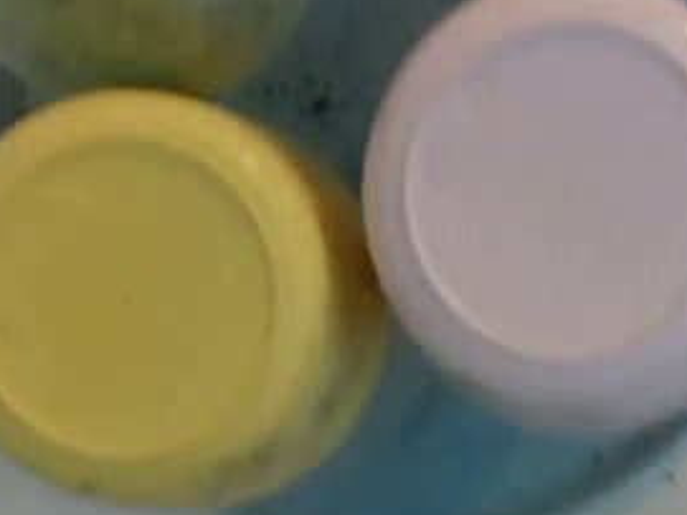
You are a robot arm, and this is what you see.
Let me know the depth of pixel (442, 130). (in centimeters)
21.6
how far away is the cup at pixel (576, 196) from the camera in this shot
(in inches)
8.4
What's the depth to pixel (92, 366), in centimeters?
21.5
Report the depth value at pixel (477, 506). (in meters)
0.333
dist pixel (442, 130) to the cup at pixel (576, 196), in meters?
0.021
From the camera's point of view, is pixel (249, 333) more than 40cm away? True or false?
False.
